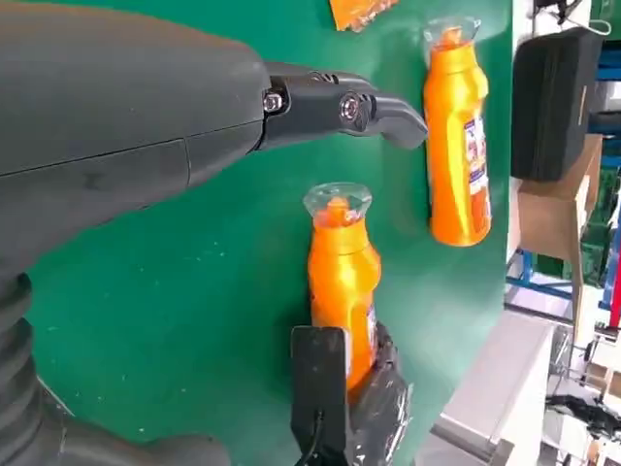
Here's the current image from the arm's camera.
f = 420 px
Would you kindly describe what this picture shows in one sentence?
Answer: Dark robotic grippers are working over a green surface with orange bottles on it, one of them at a gripper, while a black case, a cardboard box and other workshop clutter appear to the right.
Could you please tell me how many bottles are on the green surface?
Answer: There are two bottles.
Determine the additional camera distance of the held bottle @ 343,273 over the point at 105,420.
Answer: Depth difference is 0.078 metres.
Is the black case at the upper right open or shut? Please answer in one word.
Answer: Shut
